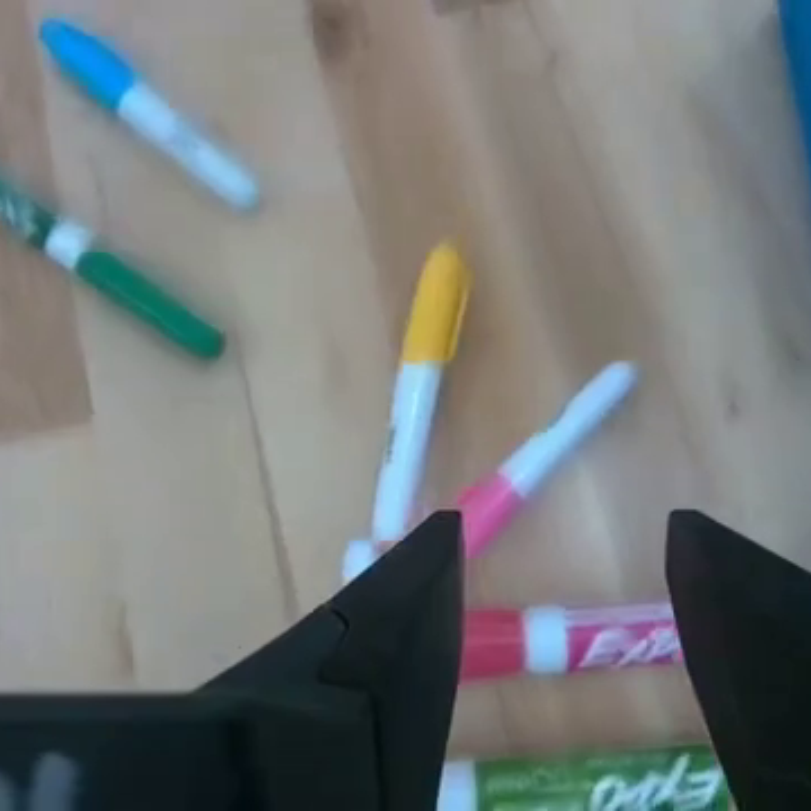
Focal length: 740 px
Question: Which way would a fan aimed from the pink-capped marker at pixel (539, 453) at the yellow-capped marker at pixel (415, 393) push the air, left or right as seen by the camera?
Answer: left

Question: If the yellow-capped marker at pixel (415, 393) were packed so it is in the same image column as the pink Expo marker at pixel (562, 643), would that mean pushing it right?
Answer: yes

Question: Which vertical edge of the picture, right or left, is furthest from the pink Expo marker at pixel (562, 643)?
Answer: left

